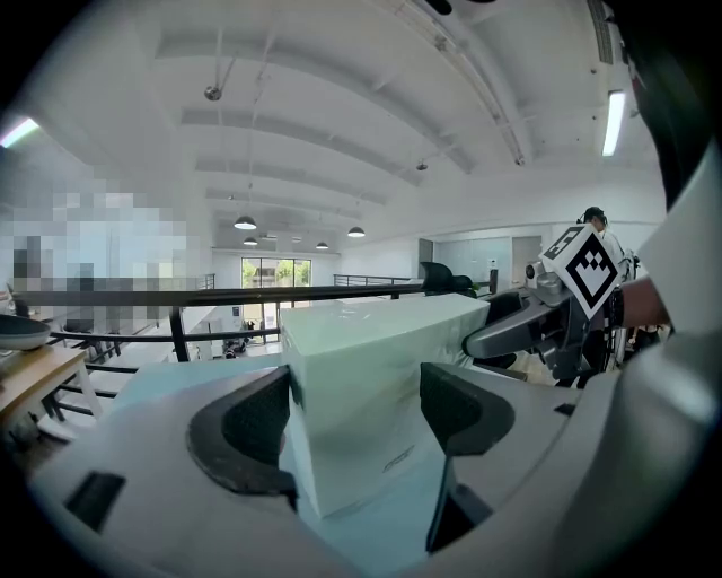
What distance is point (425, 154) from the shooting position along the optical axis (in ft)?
10.197

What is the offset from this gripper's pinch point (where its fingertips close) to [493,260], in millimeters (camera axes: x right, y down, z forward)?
(2876, -573, 2905)

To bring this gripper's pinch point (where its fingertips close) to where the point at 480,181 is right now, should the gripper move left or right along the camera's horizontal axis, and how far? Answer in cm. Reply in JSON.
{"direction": "right", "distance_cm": 279.2}

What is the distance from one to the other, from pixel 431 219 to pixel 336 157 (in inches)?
114.41

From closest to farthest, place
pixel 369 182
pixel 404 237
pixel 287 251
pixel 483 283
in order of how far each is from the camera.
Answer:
pixel 483 283
pixel 369 182
pixel 404 237
pixel 287 251

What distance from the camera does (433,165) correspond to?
11.248 ft

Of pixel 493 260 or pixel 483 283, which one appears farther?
pixel 493 260

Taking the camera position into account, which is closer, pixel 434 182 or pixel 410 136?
pixel 410 136

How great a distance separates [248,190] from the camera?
13.286 feet

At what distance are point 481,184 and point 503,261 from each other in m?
2.527

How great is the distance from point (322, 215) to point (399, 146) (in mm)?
3969

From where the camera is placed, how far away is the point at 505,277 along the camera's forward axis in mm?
4149

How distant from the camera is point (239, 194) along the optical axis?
424.4cm

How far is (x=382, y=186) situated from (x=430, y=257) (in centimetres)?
281.7

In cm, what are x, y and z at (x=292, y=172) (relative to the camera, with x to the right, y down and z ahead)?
(-167.4, -295.7, 384.4)

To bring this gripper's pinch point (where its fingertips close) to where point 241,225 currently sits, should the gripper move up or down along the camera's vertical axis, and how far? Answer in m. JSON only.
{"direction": "up", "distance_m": 1.408}

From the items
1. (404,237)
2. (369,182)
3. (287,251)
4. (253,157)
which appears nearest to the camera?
(253,157)

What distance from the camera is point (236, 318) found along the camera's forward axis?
6.687 m

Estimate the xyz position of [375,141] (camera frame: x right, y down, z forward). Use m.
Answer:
(0.381, -2.966, 2.909)

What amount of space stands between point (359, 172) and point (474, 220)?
10.201 ft

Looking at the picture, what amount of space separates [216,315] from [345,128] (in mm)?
8012

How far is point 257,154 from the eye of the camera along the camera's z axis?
2.910 metres

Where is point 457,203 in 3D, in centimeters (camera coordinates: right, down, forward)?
(248.1, -200.1, 361.6)

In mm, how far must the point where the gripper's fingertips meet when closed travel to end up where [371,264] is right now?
6610

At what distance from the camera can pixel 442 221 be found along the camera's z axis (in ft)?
13.268

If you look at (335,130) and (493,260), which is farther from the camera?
(493,260)

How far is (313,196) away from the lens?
507.5cm
